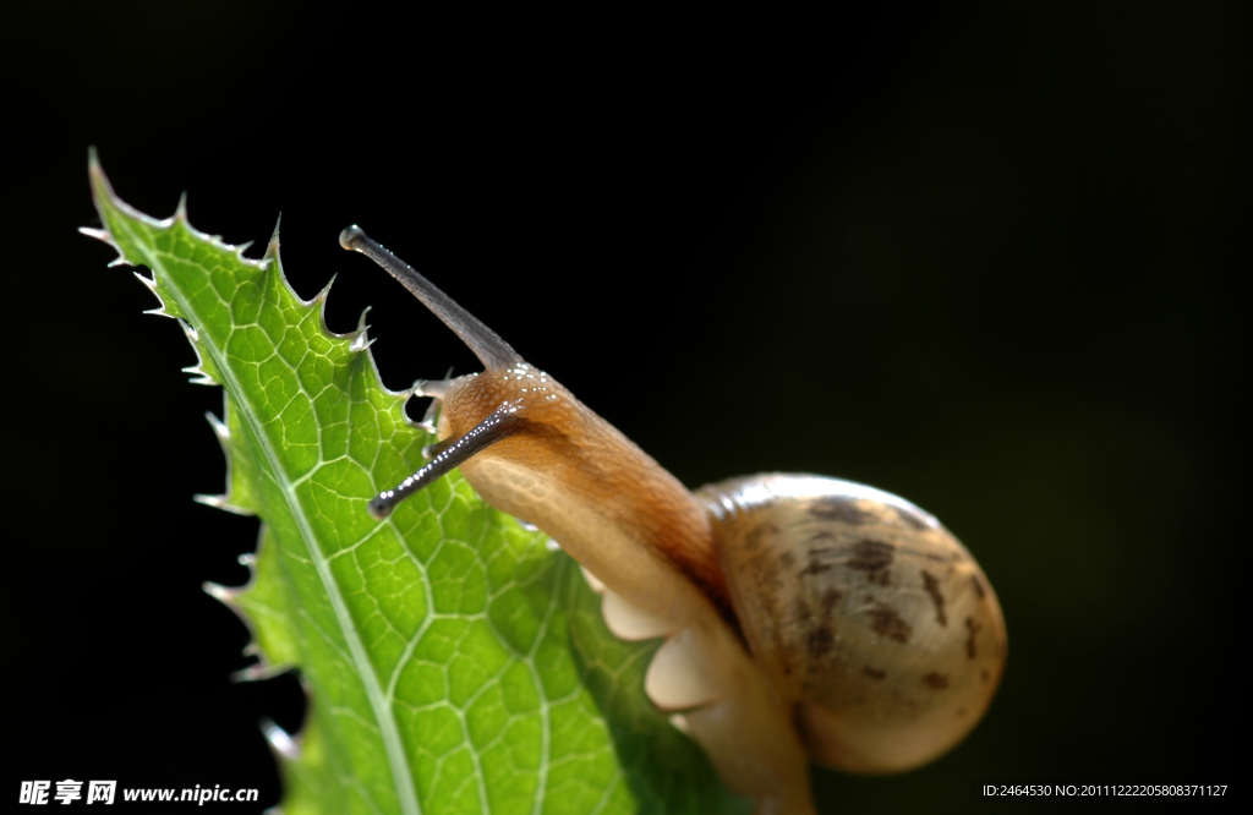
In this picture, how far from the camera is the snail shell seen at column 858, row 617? 5.9 centimetres
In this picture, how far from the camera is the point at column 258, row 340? 4.5 centimetres
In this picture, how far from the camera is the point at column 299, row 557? 4.7 centimetres
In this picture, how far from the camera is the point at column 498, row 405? 5.6 centimetres
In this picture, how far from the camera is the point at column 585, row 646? 5.1 centimetres
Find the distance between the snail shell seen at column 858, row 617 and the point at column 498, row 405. 1.6 centimetres
